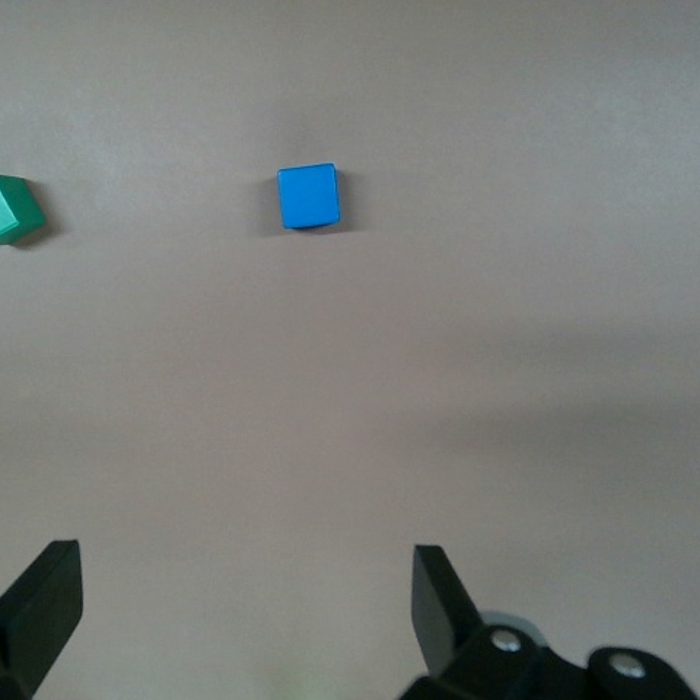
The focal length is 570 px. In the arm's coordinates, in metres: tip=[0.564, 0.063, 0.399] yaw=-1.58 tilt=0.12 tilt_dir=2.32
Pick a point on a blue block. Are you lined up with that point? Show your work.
Blue block: pixel (308, 188)
Going straight down, the gripper lands at: (312, 331)
Offset right in the picture ≈ 0.000 m
Offset up in the picture ≈ 0.131 m
Picture right, in the arm's axes = (cos(yaw), sin(yaw)) = (cos(-1.58), sin(-1.58)) = (-0.009, -1.000)
Picture up, in the arm's axes = (-sin(yaw), cos(yaw)) = (1.000, -0.009)
Move = offset right × picture right + offset up × picture up = 0.000 × (-0.009, -1.000) + 0.131 × (1.000, -0.009) = (0.131, -0.001) m
Target = tip + move = (0.564, 0.063) + (0.131, -0.001) = (0.695, 0.062) m
Distance to move = √(0.131² + (-0.001)²) = 0.131 m
Lined up (within 0.02 m)? 0.131 ≥ 0.02, so no
